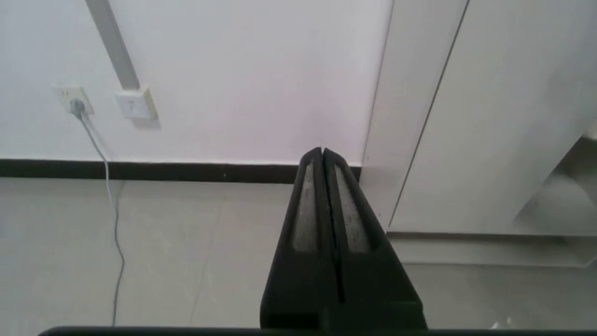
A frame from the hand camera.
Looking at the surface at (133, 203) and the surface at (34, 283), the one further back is the surface at (133, 203).
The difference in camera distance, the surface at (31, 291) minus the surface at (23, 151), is -153 mm.
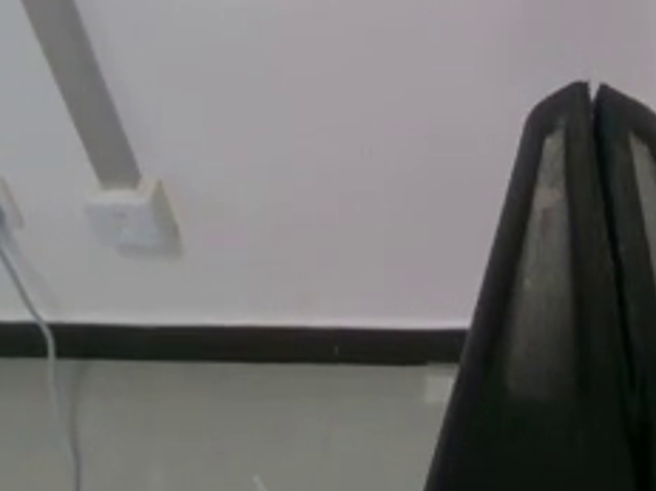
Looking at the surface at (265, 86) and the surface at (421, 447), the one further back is the surface at (421, 447).
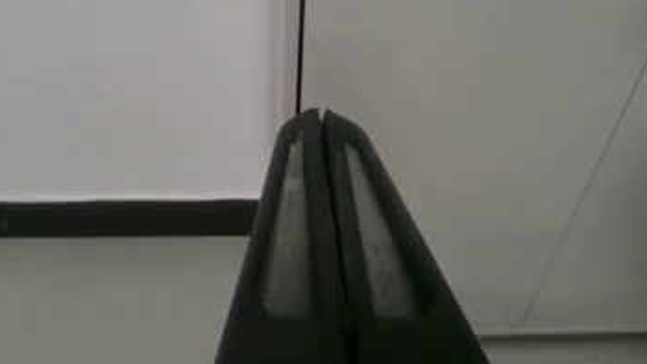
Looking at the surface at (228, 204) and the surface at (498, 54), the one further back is the surface at (228, 204).
